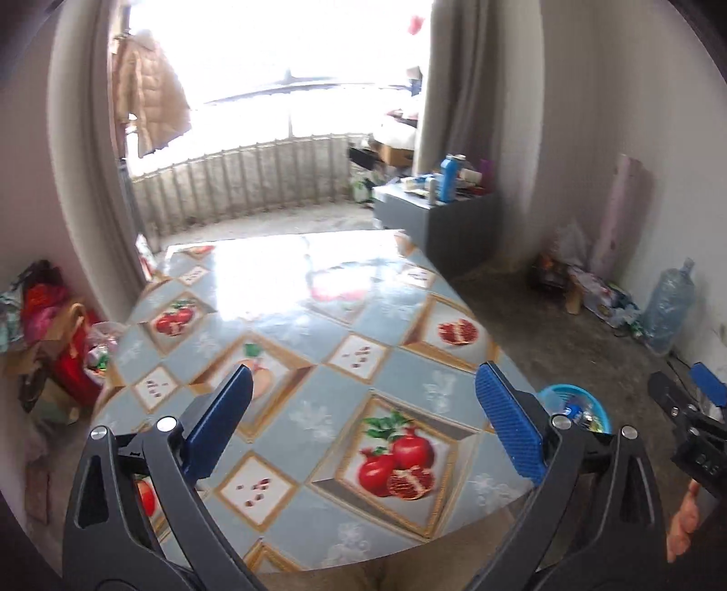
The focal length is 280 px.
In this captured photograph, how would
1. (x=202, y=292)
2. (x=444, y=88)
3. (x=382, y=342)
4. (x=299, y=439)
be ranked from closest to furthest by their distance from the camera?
(x=299, y=439), (x=382, y=342), (x=202, y=292), (x=444, y=88)

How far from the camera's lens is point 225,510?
0.585 feet

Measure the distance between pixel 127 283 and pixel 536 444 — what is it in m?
1.578

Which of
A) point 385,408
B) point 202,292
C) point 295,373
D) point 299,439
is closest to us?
point 299,439

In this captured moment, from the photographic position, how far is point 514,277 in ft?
4.337

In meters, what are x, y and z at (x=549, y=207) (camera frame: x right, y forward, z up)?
(0.969, 1.197, 0.434)

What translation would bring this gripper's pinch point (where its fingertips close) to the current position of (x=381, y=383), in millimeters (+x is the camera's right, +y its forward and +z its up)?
(19, 185, -75)

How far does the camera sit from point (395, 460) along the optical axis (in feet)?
0.774

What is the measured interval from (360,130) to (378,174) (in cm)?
62.0

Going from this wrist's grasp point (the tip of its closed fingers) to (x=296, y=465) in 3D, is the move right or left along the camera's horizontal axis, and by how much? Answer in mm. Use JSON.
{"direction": "left", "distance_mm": 69}

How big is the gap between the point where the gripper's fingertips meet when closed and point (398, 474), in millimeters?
172

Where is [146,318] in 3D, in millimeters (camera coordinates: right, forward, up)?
(-406, 396, -53)

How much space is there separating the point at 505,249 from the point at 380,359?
1.340 meters

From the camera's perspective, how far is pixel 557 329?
0.999 metres

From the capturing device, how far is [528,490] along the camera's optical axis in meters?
0.187

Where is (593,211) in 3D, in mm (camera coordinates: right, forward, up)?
(1341, 1190, 461)

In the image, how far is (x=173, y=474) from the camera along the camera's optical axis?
44mm

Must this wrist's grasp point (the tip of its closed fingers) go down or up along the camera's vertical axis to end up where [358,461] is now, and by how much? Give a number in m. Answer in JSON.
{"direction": "down", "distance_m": 0.133}

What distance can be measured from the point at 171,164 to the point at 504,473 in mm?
2589

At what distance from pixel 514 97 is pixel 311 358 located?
59.09 inches

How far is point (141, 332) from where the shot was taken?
36.7cm

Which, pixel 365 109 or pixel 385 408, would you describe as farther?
pixel 365 109

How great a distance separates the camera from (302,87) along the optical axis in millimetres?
1715

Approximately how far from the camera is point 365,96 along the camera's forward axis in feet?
6.249

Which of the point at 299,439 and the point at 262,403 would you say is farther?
the point at 262,403

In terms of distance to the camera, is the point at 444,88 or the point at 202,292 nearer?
the point at 202,292

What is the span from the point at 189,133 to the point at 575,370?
2616 mm
